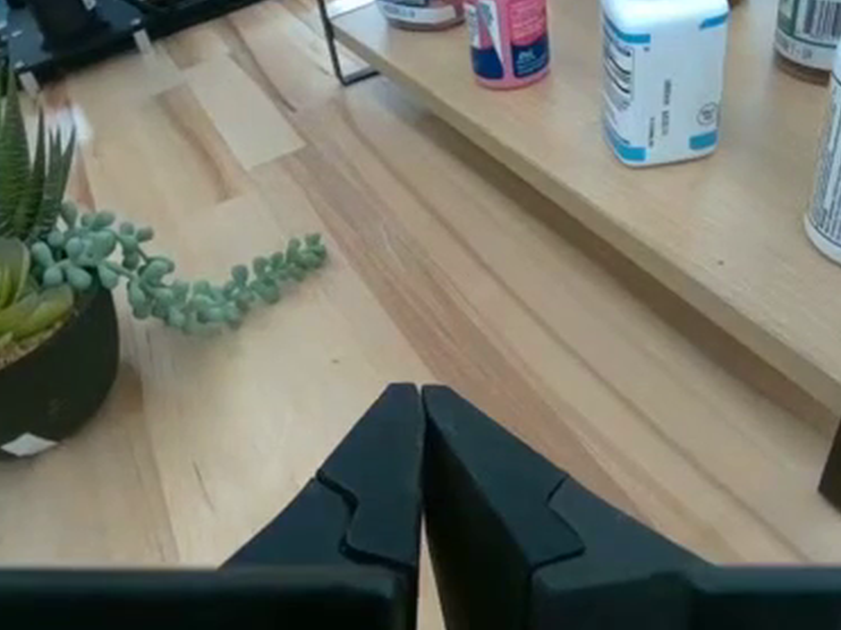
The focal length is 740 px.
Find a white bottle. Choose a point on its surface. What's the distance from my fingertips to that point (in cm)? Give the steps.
Where the fingertips would meet: at (428, 412), depth ~ 10.9 cm
White bottle: at (665, 1), depth ~ 25.0 cm
Ahead = object depth - fingertip depth = 25.0 - 10.9 = 14.1 cm
Right of the fingertips ~ 9.5 cm
Down from the fingertips ~ -11.6 cm
Distance = sqrt(ahead**2 + right**2 + down**2) = sqrt(14.1**2 + 9.5**2 + (-11.6)**2) = 20.6 cm
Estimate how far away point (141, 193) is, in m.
0.461
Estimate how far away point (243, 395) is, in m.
0.306
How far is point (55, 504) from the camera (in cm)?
28.3
